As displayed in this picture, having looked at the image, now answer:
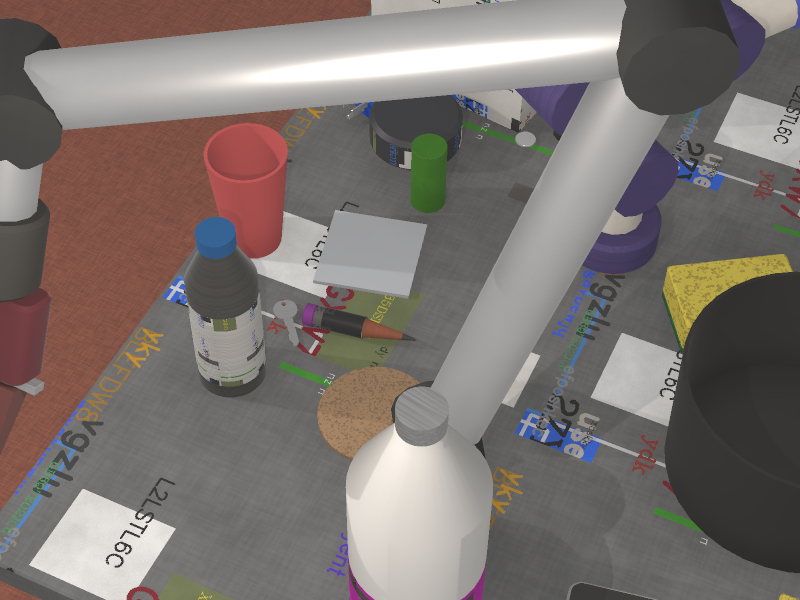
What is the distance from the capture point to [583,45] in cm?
77.5

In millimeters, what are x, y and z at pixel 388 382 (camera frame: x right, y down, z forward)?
(-9, 67, 1252)

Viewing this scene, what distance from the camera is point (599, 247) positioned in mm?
1308

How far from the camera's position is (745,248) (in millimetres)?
1352

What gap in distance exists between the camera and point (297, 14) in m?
2.774

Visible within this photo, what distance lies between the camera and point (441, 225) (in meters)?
1.366

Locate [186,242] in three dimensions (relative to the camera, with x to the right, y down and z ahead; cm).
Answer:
(-33.5, -9.0, 242.7)

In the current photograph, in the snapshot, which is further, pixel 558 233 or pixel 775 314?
pixel 775 314

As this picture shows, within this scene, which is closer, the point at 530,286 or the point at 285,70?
the point at 285,70

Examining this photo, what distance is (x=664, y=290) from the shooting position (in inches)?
51.41

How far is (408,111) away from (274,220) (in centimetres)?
18.3

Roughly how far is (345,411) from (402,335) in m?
0.085

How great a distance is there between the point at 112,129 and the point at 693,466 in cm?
165.8

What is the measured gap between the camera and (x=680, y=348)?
127.7cm

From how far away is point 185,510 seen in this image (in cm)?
117.9

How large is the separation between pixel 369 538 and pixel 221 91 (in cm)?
27.5
